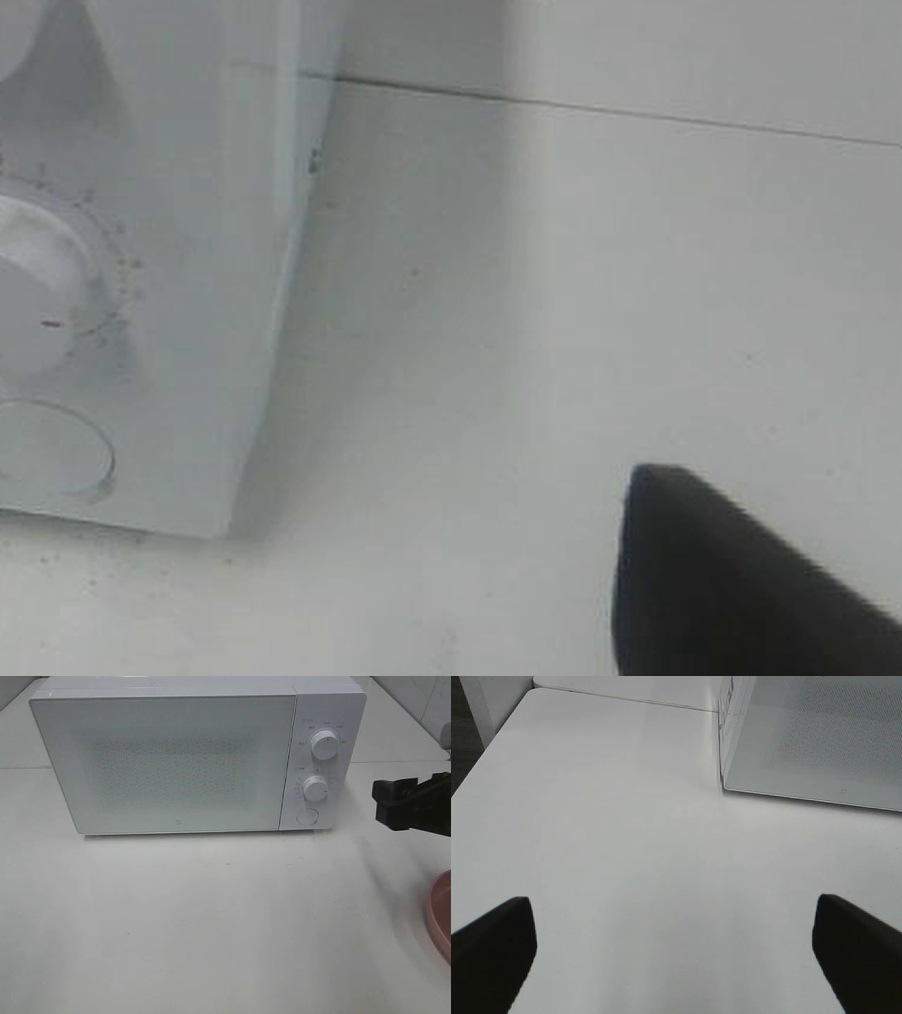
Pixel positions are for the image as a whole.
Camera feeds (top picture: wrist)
- Does the end effector need a leftward or rightward shift to align with the round button at <41, 442>?
- Left
- Measured only along the gripper's pointing direction, how far away from the fingertips is the round button at <41, 442>, in centimeters?
- Approximately 15.0cm
